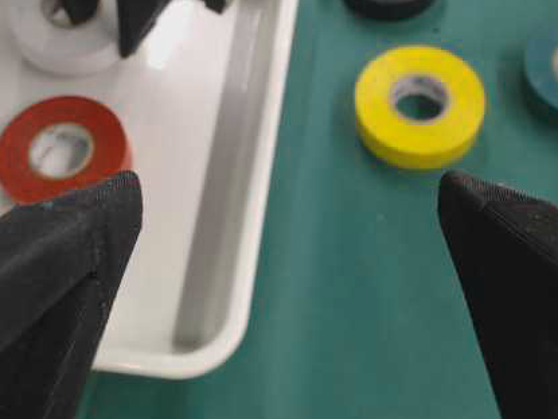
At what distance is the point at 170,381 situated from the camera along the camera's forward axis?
0.442 m

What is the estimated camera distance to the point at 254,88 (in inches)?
20.05

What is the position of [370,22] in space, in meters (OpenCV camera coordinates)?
(0.059, -0.120, 0.542)

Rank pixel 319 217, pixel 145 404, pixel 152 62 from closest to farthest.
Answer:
pixel 145 404, pixel 319 217, pixel 152 62

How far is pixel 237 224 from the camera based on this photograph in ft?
1.492

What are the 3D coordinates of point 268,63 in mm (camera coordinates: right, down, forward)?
(-6, -84, 491)

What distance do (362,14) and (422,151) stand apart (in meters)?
0.116

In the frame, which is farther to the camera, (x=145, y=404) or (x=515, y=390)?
(x=145, y=404)

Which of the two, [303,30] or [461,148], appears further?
[303,30]

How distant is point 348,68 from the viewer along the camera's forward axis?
0.527 m

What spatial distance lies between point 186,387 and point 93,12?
0.747 ft

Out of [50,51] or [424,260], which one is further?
[50,51]

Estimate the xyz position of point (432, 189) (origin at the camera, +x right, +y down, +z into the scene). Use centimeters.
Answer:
(8.7, -1.2, 48.8)

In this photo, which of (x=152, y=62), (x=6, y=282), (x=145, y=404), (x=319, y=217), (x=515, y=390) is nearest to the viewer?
(x=6, y=282)

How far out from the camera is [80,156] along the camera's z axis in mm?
490

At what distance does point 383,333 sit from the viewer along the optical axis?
0.451 metres

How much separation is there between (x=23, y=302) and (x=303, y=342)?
1.127ft

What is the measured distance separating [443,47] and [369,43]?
46mm

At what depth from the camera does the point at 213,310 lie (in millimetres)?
452

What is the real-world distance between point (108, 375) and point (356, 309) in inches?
5.25

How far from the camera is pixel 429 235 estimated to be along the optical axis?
1.560 feet

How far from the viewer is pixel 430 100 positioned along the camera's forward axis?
513mm

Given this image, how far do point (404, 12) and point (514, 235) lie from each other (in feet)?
1.421
